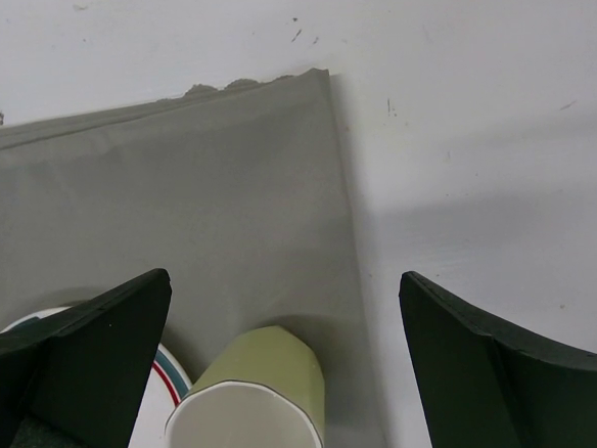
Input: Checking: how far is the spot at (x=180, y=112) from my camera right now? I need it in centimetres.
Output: The camera is 28.6 centimetres from the spot at (x=180, y=112).
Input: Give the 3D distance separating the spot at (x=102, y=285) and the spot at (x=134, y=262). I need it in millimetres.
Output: Best guess: 34 millimetres.
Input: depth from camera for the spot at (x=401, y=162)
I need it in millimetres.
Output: Roughly 293 millimetres.
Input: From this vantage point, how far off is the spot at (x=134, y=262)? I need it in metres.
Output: The camera is 0.313 metres from the spot at (x=134, y=262).
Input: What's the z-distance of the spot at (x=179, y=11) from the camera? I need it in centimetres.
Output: Roughly 30.0 centimetres.
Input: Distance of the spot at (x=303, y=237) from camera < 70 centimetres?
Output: yep
